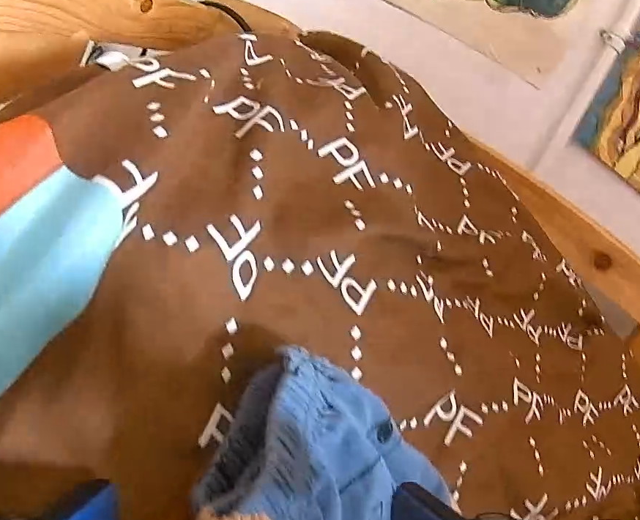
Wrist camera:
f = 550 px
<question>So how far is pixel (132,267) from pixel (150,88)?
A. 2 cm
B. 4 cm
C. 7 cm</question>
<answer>C</answer>
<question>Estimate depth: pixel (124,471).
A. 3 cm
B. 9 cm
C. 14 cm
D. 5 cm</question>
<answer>C</answer>
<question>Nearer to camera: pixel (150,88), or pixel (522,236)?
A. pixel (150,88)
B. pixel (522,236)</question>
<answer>A</answer>
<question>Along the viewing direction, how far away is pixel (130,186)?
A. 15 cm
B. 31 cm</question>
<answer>A</answer>
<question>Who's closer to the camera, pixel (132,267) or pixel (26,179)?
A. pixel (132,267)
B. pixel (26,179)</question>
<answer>B</answer>
